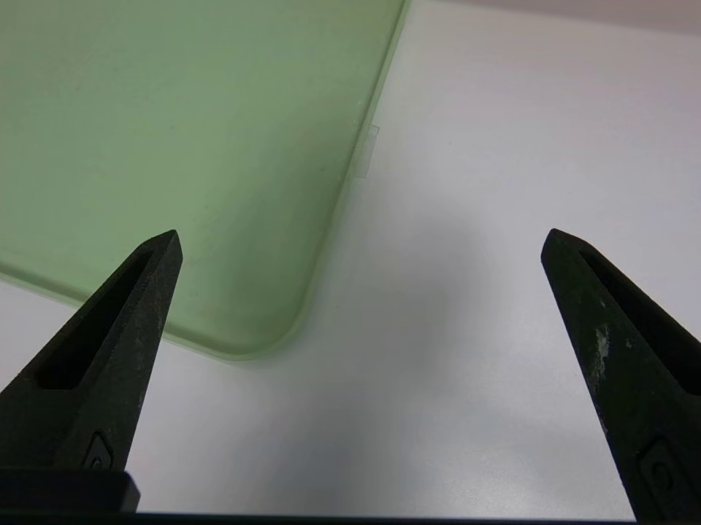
1. The surface at [343, 302] is how far from the camera? A rough figure will do.
around 238 mm
2. Which one is less deep in the scene, the surface at [182, 398] or the surface at [198, 112]?
the surface at [182, 398]
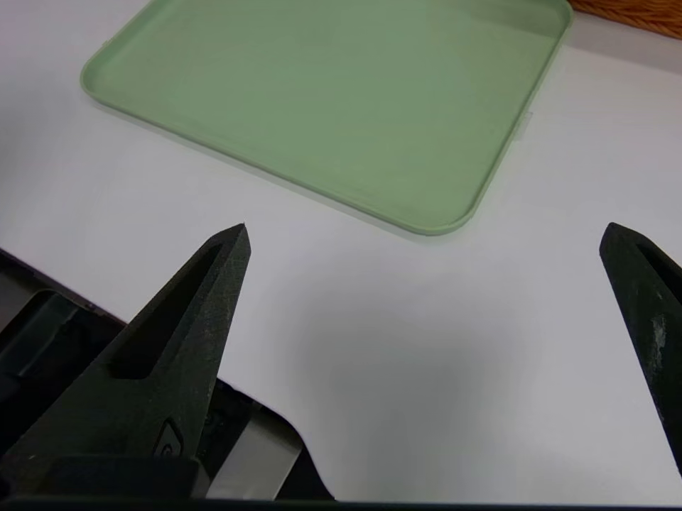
3. The surface at [516, 432] is how far from the camera? A rough figure will do.
around 253 mm
4. Which one is less deep in the scene, the surface at [45, 294] or the surface at [192, 399]?
the surface at [192, 399]
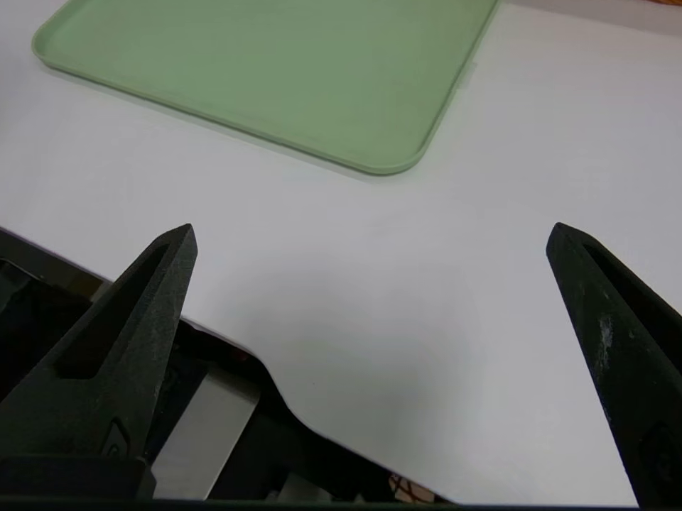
5. The surface at [490, 160] is how far from the camera? A rough figure will do.
around 332 mm
6. Which one is less deep in the scene, the surface at [406, 309] or the surface at [273, 459]?
the surface at [406, 309]
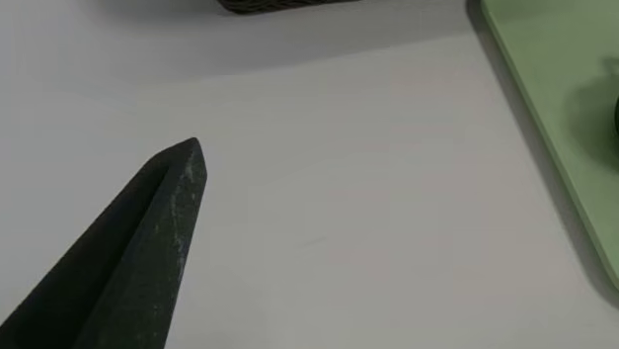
7. The surface at [142, 194] is how far from the camera? A rough figure will do.
around 108 mm
8. Which one is less deep in the scene, the surface at [599, 342] or the surface at [446, 6]?
the surface at [599, 342]
